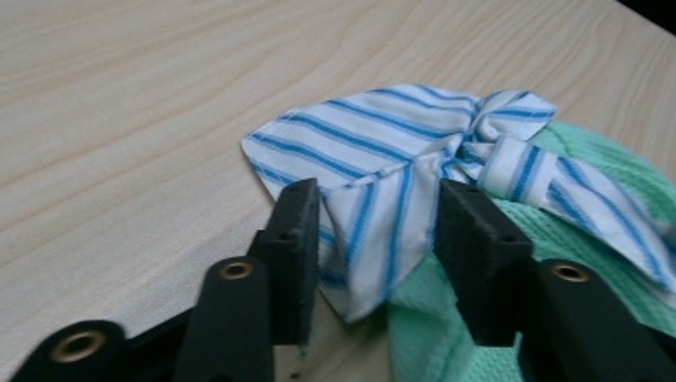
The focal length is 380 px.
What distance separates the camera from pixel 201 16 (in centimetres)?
18.3

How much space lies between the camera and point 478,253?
0.252 ft

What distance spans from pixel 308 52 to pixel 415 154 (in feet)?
0.262

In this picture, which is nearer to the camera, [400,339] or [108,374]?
[108,374]

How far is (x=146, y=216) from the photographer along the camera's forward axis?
0.123m

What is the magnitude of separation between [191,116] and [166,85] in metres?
0.020

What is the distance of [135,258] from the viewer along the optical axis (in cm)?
11.5

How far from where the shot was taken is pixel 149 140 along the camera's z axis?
0.454 feet

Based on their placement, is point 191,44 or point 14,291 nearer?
point 14,291

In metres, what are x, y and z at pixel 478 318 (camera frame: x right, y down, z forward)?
(0.029, 0.026, 0.076)

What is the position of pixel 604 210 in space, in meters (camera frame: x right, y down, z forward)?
(0.075, 0.005, 0.103)

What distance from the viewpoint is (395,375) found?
0.336 feet

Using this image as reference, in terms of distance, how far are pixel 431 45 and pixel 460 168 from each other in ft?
0.390

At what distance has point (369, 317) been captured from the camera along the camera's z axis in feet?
0.356

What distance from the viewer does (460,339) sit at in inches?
3.62

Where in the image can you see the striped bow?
[412, 152]

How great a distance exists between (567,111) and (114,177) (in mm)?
225

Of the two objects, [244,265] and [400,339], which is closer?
[244,265]
